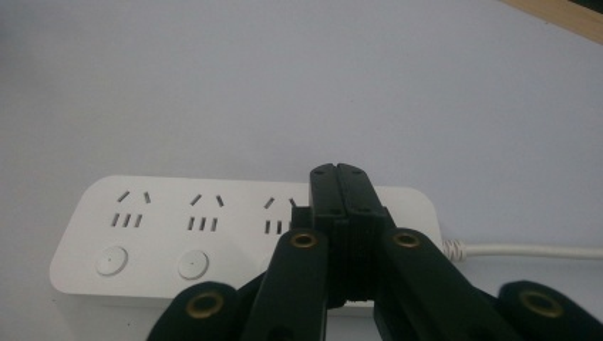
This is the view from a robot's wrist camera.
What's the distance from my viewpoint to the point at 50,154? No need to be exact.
Maybe 23cm.
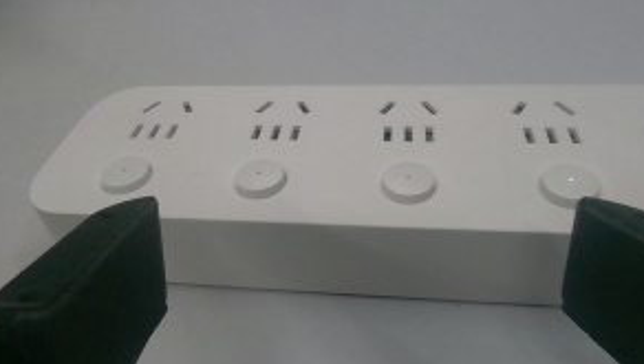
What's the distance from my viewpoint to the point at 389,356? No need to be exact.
Maybe 13cm.
